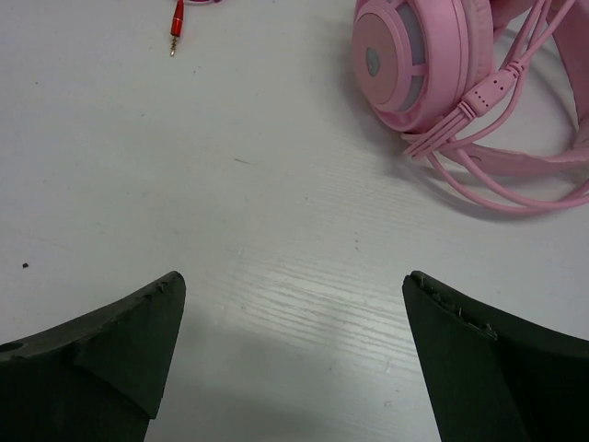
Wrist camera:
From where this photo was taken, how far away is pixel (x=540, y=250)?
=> 24.9 cm
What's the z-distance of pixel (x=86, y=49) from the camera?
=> 26.5 cm
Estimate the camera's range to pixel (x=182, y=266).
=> 22.5 cm
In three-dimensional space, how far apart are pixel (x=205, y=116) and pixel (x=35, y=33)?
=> 14.4 cm
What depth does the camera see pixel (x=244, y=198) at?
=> 24.2 cm
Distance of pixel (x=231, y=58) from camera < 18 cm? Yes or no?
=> No
